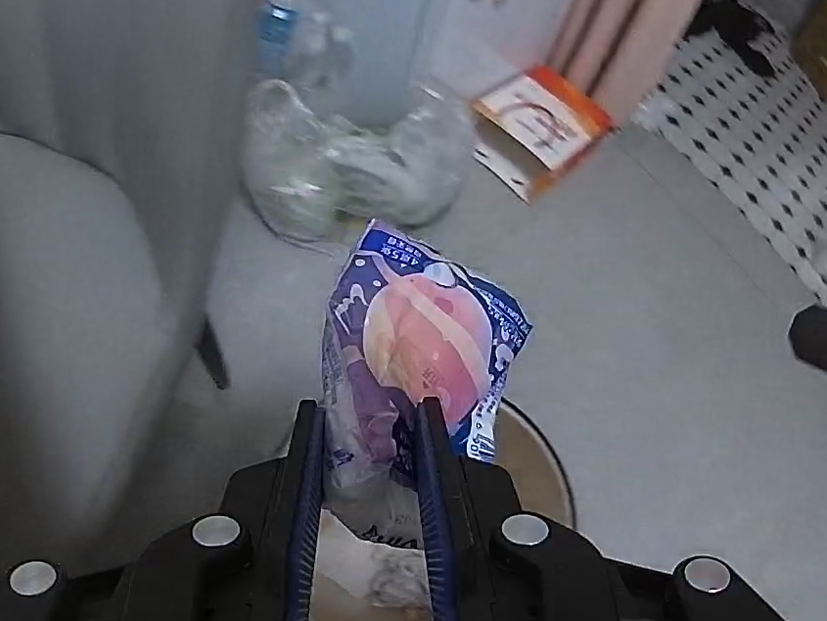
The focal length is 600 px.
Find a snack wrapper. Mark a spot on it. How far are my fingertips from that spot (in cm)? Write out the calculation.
Where the fingertips would meet: pixel (363, 423), depth ≈ 13.1 cm
Snack wrapper: pixel (415, 355), depth ≈ 13.2 cm
Ahead = object depth − fingertip depth = 13.2 − 13.1 = 0.1 cm
Right of the fingertips ≈ 1.1 cm
Down from the fingertips ≈ -1.5 cm
Straight-line distance = √(ahead² + right² + down²) = √(0.1² + 1.1² + (-1.5)²) = 1.9 cm
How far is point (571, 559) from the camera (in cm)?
6.8
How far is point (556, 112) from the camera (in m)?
1.152
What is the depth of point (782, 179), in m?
1.386
